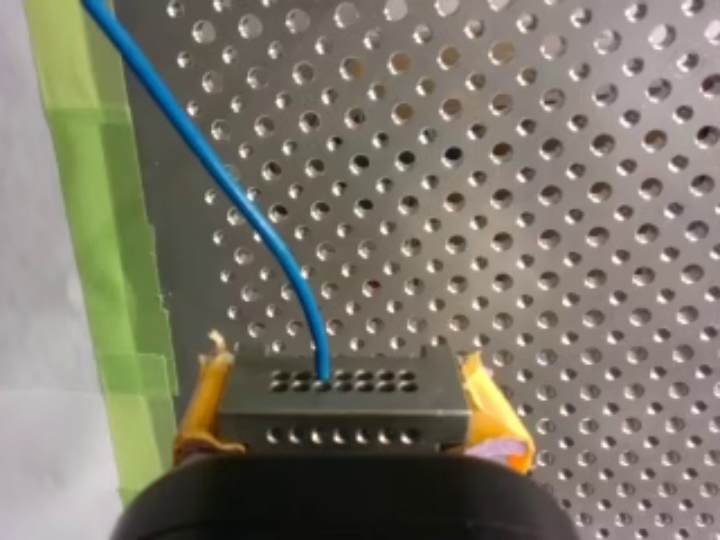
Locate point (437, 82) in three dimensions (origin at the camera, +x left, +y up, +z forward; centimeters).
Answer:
(-3.2, 7.7, 28.3)

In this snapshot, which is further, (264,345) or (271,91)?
(264,345)

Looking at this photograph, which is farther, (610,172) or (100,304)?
(100,304)

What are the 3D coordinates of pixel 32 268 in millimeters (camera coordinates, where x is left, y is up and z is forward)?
(168, 1, 342)

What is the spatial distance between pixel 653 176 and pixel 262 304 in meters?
0.184

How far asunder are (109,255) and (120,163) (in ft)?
0.159

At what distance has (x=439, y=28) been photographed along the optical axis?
27.4cm

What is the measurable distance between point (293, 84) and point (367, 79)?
1.24 inches

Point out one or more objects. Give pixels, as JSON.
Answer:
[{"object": "blue cable", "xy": [235, 190]}]

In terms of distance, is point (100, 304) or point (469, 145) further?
point (100, 304)

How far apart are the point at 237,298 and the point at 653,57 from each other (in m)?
0.208

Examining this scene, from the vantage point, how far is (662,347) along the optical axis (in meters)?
0.321

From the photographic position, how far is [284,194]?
0.308 metres

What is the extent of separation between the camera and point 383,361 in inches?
4.87

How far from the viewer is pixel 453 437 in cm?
10.9

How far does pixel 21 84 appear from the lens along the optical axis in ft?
0.990

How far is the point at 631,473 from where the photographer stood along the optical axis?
35.1cm

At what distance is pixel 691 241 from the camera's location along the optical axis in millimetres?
300
